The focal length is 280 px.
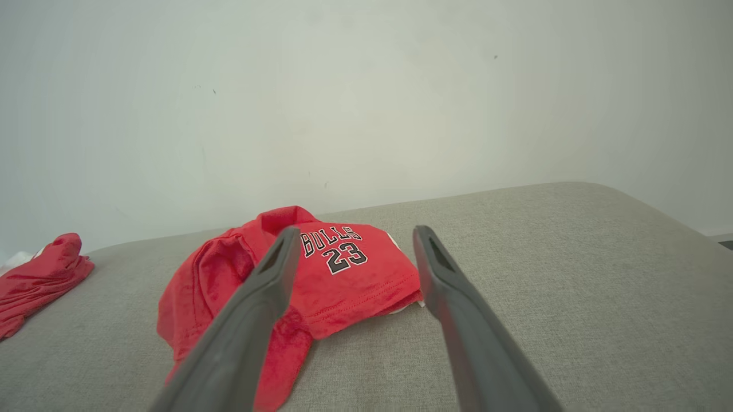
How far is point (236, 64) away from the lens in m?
0.56

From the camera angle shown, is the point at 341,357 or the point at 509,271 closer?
the point at 341,357

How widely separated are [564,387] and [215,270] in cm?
25.7

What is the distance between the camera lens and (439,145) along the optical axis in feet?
1.96

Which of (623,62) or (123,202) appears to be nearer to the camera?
(623,62)

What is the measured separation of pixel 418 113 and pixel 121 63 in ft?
2.13

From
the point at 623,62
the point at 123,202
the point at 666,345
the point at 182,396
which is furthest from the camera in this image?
the point at 123,202

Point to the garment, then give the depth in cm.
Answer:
(343, 269), 23.6 cm

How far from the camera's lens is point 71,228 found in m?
0.77

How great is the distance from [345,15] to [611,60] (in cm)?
50.5

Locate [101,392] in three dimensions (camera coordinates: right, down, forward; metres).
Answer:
(-0.239, 0.148, 0.236)

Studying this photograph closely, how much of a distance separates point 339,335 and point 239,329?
0.620 feet

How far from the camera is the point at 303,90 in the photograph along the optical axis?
1.883ft

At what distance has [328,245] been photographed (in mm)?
262

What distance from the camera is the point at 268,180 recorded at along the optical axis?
2.182ft

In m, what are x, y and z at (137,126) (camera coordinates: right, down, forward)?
(-0.538, -0.237, 0.634)

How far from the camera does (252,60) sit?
1.828 feet

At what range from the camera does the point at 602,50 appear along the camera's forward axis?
0.49 meters
